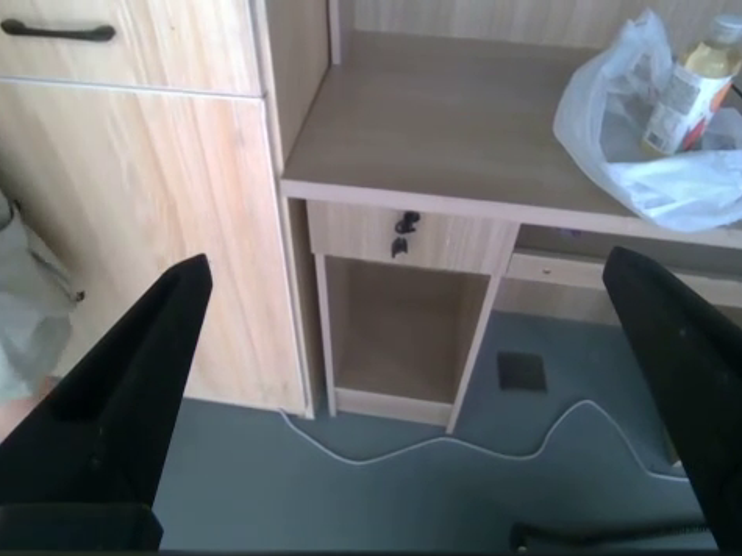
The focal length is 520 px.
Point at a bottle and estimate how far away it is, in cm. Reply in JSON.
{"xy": [706, 67], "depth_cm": 62.4}
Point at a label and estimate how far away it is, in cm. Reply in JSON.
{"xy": [692, 96], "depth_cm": 64.4}
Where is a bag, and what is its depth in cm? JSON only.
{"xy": [692, 192], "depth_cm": 57.4}
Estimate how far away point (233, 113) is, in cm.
60.7
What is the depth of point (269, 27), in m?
0.550
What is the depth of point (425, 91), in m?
0.809
